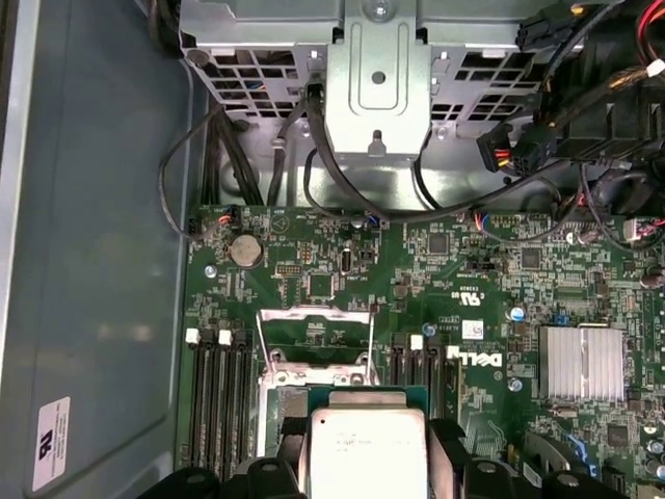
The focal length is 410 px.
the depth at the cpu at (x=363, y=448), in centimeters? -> Roughly 15 cm
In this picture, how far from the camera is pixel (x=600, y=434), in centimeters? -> Roughly 25 cm
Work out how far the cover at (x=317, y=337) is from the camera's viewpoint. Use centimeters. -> Roughly 26 cm
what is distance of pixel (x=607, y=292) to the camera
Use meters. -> Roughly 0.25 m
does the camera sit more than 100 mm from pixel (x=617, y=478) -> Yes
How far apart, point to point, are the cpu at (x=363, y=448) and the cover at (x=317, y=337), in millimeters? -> Roughly 119 mm
